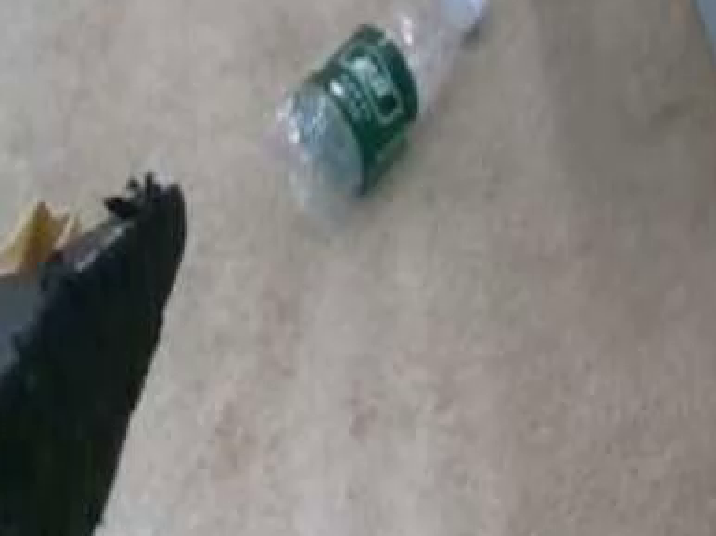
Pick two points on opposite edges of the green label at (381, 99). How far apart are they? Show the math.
Physical size ≈ 4.9 cm
Endpoints: (343, 117), (414, 85)
Size in the image = √((414 - 343)² + (117 - 85)²) = 78 px
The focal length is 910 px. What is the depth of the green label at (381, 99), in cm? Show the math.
Depth = focal length · physical size / size in the image = 910 · 4.9 / 78 = 57.2 cm
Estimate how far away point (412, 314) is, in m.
0.530
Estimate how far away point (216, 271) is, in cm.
56.2
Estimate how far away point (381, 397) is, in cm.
50.3
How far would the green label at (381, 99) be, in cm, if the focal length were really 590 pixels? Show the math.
Depth = focal length · physical size / size in the image = 590 · 4.9 / 78 = 37.1 cm
